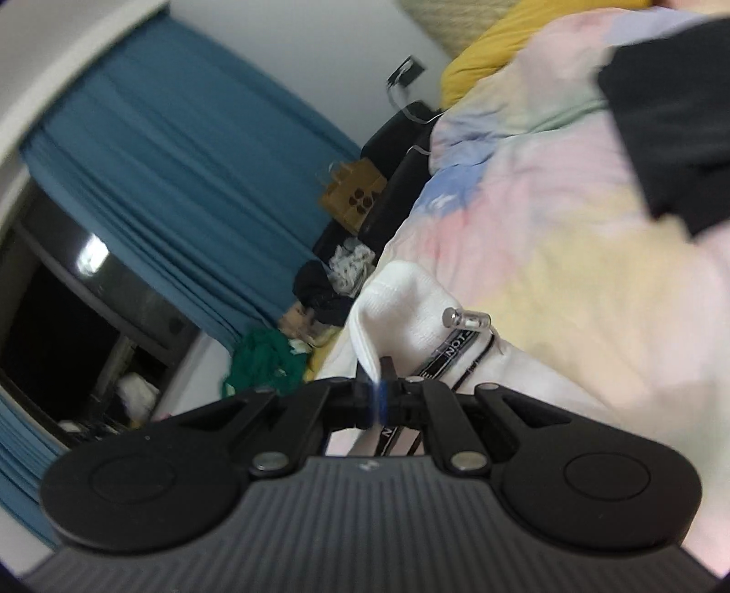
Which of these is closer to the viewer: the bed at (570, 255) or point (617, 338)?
Point (617, 338).
